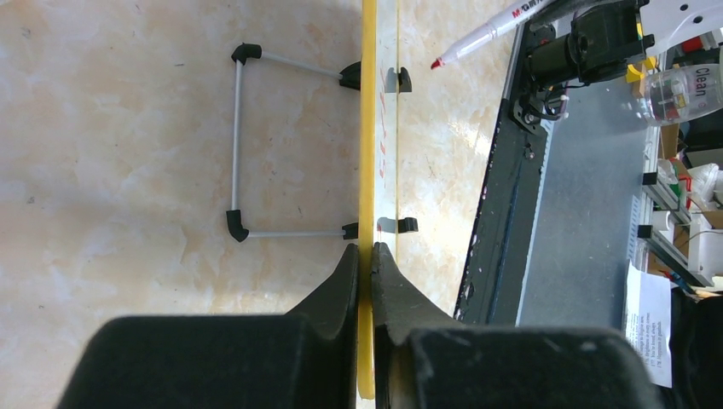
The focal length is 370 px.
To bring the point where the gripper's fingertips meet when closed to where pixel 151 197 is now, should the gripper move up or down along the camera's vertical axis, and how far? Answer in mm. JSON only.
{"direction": "up", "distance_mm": 24}

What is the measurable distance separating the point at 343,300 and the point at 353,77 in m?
0.307

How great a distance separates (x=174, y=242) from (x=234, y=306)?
67 millimetres

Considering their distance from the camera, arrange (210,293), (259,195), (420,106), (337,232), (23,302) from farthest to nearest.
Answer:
(420,106) > (337,232) > (259,195) > (210,293) > (23,302)

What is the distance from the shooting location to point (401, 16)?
1.338 ft

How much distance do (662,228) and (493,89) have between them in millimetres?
637

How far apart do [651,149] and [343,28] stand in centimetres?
84.8

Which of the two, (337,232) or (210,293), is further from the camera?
(337,232)

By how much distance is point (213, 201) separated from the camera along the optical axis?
281mm

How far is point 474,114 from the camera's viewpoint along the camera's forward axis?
0.478 metres

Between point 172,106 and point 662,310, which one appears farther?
point 662,310

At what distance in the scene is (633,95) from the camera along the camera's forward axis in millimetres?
811

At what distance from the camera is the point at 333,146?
1.141ft

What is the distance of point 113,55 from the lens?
247mm

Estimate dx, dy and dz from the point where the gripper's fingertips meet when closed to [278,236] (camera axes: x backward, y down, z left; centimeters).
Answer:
(-16.2, 0.8, 7.5)

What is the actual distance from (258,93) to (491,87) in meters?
0.333

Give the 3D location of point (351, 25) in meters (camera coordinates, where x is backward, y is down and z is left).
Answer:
(-0.366, -0.179, 0.016)

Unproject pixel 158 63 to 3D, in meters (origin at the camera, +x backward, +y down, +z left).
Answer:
(-0.262, -0.101, 0.150)

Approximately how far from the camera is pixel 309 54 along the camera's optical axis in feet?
1.100

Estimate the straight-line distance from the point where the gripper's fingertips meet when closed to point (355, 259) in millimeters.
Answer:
28

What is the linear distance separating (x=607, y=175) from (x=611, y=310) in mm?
260

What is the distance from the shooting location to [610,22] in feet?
1.417

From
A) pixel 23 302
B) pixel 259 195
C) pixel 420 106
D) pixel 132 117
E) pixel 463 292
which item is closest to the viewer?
pixel 23 302

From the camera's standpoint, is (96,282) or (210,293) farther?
(210,293)

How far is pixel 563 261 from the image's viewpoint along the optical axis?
0.592m

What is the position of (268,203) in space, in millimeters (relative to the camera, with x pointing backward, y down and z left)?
(-307, -1, 83)

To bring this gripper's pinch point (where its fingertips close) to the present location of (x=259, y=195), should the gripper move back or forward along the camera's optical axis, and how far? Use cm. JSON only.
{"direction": "forward", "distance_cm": 15.4}
